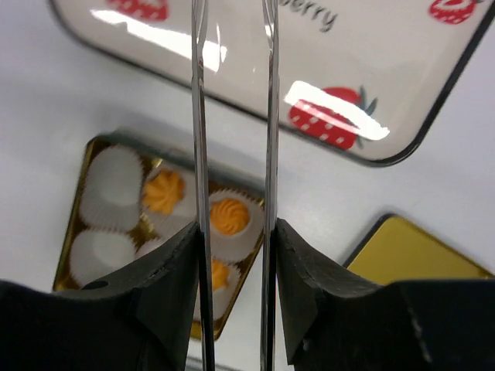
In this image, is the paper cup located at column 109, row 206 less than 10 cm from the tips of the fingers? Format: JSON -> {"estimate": false}
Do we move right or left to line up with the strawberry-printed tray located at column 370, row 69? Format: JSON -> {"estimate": "right"}
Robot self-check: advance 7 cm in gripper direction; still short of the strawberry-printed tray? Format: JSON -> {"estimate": true}
